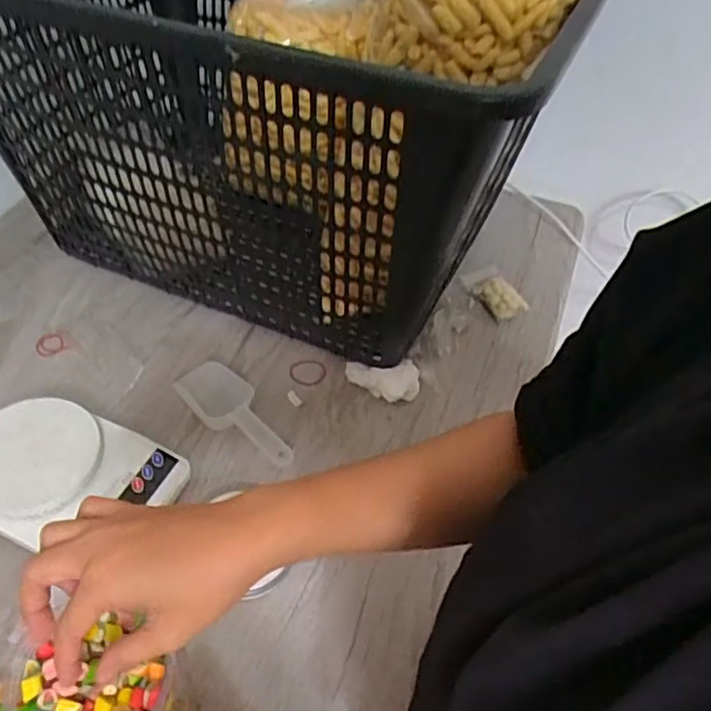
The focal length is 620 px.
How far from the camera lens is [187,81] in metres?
0.434

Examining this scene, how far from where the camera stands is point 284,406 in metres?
0.604

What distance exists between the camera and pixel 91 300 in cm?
67.5

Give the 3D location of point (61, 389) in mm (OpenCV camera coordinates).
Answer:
(-296, 35, 591)

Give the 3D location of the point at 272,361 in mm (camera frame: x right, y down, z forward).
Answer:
(-88, 8, 640)

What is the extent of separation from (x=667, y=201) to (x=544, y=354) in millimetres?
292

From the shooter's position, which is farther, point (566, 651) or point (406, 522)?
point (406, 522)

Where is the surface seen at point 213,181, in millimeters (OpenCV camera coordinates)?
(-116, -139, 503)

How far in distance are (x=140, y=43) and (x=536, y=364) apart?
1.598 feet

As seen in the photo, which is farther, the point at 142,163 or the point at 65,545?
the point at 142,163

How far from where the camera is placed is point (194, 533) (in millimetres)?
282

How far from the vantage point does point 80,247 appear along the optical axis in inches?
27.19

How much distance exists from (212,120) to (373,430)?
1.003 feet

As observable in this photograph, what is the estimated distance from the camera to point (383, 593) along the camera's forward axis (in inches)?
18.43

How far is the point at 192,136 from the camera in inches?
18.65

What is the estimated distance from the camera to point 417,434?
0.598 meters

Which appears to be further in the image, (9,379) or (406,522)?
(9,379)

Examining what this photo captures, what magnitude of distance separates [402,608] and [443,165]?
32.1cm

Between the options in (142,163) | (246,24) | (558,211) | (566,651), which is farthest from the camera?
(558,211)

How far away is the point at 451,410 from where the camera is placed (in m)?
0.621

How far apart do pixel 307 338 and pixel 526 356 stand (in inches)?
9.41

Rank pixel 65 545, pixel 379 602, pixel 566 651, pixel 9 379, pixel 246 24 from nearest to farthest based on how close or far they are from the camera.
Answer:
1. pixel 566 651
2. pixel 65 545
3. pixel 379 602
4. pixel 9 379
5. pixel 246 24
